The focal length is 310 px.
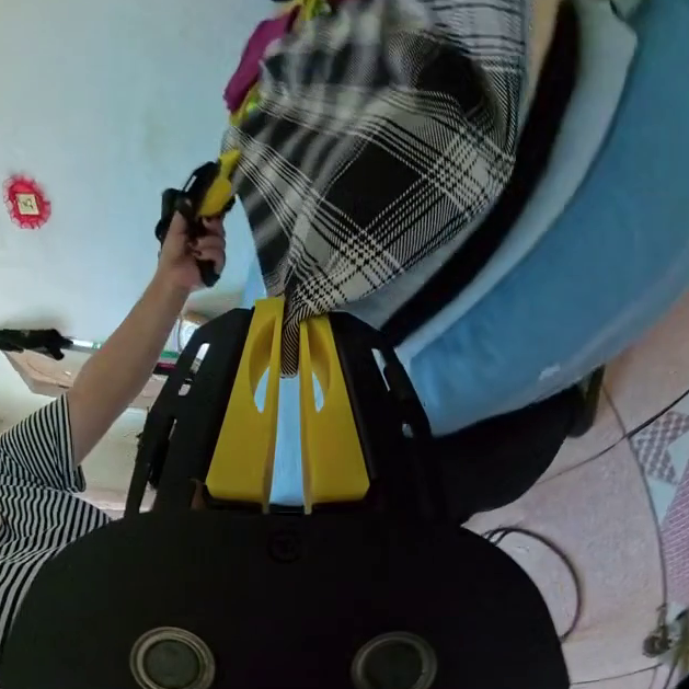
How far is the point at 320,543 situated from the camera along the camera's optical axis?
1.94 inches

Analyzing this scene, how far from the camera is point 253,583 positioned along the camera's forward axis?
4.2 centimetres

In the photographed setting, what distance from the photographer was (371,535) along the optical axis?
52 mm

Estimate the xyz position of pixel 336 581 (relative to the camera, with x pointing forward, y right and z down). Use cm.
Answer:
(4.5, 0.1, 4.0)

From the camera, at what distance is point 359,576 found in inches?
1.81

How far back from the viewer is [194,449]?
0.209 feet

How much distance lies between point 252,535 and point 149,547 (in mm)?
19

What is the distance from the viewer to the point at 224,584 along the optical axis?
40 millimetres

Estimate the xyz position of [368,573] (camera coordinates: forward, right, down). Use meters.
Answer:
(0.047, 0.006, 0.040)

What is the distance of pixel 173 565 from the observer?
0.132 feet

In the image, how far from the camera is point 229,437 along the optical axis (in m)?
0.069

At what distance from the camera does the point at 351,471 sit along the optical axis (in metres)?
0.069

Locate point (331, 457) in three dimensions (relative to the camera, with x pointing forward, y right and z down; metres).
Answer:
(0.071, -0.002, 0.026)
